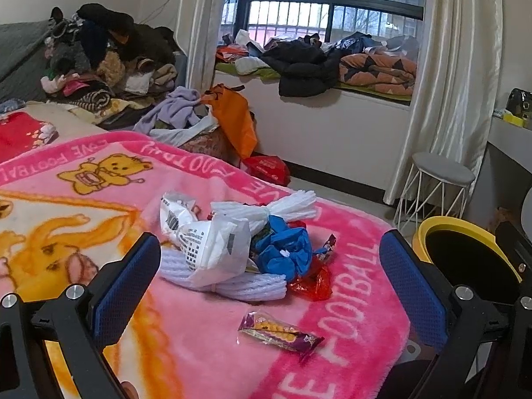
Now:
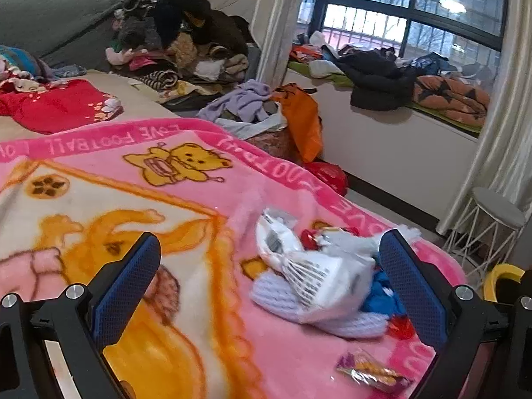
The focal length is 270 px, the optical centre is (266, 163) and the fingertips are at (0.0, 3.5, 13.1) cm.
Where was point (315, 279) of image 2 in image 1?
[194, 243]
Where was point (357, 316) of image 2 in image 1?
[252, 278]
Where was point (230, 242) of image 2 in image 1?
[140, 229]
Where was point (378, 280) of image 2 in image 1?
[272, 243]
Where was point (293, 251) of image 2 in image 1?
[185, 225]
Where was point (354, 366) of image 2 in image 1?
[253, 326]
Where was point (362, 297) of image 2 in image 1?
[242, 256]
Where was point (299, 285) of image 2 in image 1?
[185, 251]
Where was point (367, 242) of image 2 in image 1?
[260, 210]
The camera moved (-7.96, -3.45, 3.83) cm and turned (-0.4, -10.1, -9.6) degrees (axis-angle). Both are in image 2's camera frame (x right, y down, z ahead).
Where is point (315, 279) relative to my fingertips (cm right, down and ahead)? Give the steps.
Same point in image 1: (194, 243)
Lens distortion: too large to triangulate
Depth ≈ 21.8 cm
Right of the camera ≈ 4.3 cm
Down from the camera ≈ 10.1 cm
From the fingertips = (right, down, depth) - fingertips = (4.3, 10.1, 21.8) - (0.0, 3.5, 13.1) = (4.3, 6.6, 8.7) cm
Is that point where the fingertips would close? no
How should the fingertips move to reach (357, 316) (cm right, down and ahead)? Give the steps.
Same point in image 1: (252, 278)
Lens distortion: too large to triangulate
Depth ≈ 23.1 cm
Right of the camera ≈ 9.3 cm
Down from the camera ≈ 15.6 cm
From the fingertips = (right, down, depth) - fingertips = (9.3, 15.6, 23.1) - (0.0, 3.5, 13.1) = (9.3, 12.1, 10.0) cm
Is that point where the fingertips would close? no
